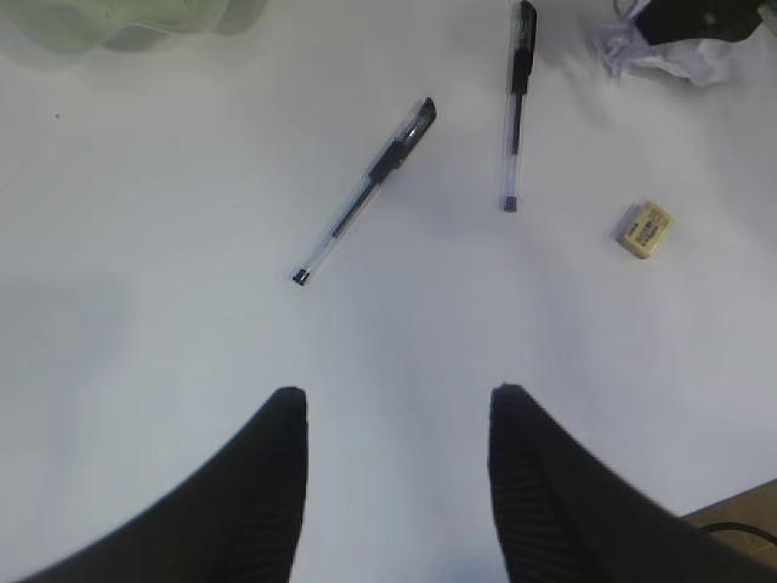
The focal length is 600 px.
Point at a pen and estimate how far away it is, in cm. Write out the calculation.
Position in the image: (410, 134)
Edge pixels: (296, 282), (434, 105)
Apparent size = sqrt((434 - 296)^2 + (282 - 105)^2) = 224 px
Actual size: about 14.9 cm
Depth = focal length * actual size / apparent size = 600 * 14.9 / 224 = 39.9 cm
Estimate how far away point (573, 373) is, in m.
0.38
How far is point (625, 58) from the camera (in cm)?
42.8
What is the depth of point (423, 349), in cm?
37.4
